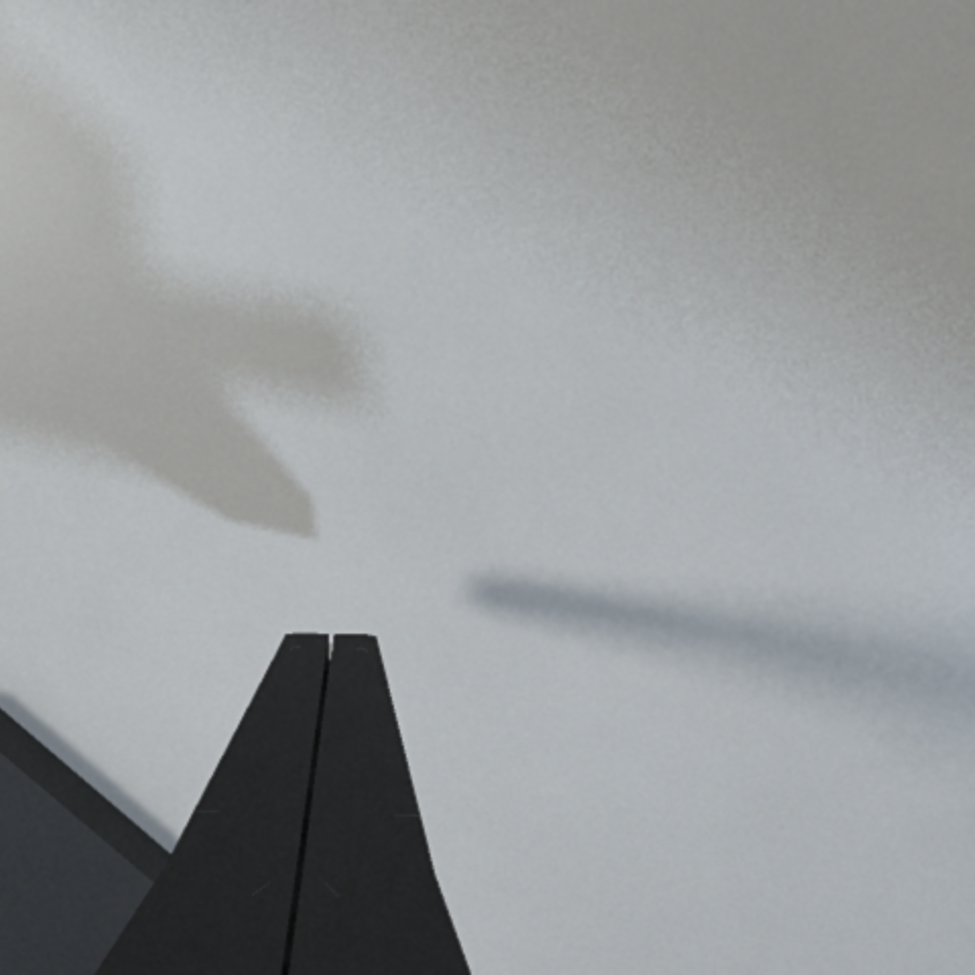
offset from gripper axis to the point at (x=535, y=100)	right: 0.025m, then up: 0.065m
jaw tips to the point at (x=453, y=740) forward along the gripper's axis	0.012m
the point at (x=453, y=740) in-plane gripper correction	right: 0.017m, then down: 0.030m
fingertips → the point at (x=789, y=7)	0.092m
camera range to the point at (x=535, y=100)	0.107m
